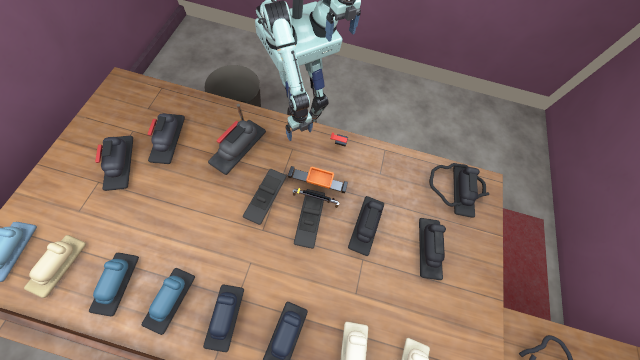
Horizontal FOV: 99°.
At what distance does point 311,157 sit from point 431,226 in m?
0.62

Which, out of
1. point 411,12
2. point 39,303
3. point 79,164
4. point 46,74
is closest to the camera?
point 39,303

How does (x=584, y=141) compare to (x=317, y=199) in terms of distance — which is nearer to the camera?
(x=317, y=199)

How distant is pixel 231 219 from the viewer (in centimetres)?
119.9

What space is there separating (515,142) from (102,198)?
290.5 cm

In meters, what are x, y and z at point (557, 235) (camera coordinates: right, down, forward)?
(1.760, 0.411, 2.055)

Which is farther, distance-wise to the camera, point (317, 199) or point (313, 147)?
point (313, 147)

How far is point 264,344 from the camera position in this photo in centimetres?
102.2

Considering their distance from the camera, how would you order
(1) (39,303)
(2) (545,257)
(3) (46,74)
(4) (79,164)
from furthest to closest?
(2) (545,257) → (3) (46,74) → (4) (79,164) → (1) (39,303)

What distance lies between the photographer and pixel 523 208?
7.011 feet

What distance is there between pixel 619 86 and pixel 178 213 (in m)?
2.86

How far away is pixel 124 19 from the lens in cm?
208.8

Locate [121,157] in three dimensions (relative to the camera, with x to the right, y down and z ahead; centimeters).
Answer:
(-86.5, -9.8, 120.9)

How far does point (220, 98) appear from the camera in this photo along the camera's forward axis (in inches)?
57.10

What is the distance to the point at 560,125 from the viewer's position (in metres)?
2.33

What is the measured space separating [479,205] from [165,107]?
161.7 centimetres

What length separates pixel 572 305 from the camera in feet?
5.89

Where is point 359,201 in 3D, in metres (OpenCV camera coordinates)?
(0.182, 0.099, 1.280)

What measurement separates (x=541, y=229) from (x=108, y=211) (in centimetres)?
269.8

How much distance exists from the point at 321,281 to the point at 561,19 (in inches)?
100.80

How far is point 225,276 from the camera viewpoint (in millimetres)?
1105

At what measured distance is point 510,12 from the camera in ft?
6.88

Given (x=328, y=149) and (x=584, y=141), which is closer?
(x=328, y=149)
